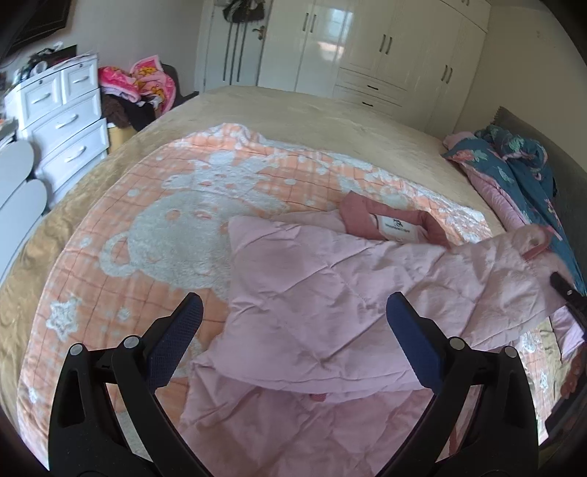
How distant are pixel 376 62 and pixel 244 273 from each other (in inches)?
101.32

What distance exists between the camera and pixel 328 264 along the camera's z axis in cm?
24.1

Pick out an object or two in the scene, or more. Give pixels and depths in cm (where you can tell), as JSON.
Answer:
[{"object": "raised sleeve", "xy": [514, 264]}, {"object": "pale pink quilted jacket", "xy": [323, 294], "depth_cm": 21.7}, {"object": "dusty-rose ribbed collar", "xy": [409, 216], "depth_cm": 42.1}]

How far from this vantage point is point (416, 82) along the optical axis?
183.0cm

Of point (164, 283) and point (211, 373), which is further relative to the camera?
point (164, 283)

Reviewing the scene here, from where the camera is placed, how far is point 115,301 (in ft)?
0.68

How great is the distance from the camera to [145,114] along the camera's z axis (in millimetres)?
1090

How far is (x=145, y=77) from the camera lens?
120.3 centimetres

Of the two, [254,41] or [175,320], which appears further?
[254,41]

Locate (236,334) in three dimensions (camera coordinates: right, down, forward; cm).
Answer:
(-5.1, 8.9, 18.2)

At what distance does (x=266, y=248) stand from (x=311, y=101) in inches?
48.38

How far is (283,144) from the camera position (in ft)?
1.92

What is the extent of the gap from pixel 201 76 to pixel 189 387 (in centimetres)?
344.1

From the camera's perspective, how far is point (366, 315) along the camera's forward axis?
20.3cm

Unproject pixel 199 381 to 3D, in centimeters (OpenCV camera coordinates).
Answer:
(-8.9, 13.9, 16.7)

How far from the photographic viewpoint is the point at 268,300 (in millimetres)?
210

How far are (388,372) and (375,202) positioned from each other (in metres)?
0.33

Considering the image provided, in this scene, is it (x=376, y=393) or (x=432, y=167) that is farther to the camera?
(x=432, y=167)
